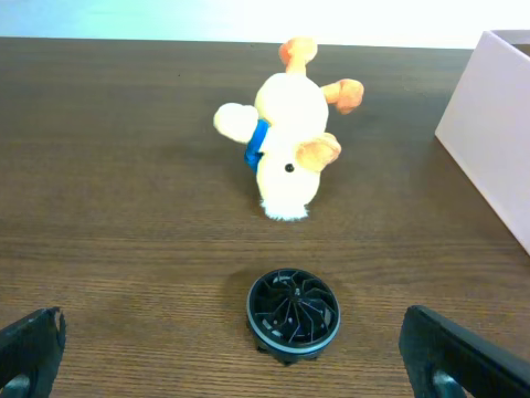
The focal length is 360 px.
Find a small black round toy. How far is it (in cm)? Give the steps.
Position in the image: (293, 304)
Edge pixels: (283, 268), (303, 358)
Size in pixels = √((303 - 283)² + (358 - 268)²) = 92 px
Physical size ≈ 5.2 cm
Depth = focal length × physical size / size in pixels = 360 × 5.2 / 92 = 20.3 cm
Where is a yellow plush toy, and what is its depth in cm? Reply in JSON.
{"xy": [281, 126], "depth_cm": 27.6}
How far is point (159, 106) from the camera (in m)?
0.403
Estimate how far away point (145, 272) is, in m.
0.242
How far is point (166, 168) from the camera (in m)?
0.324
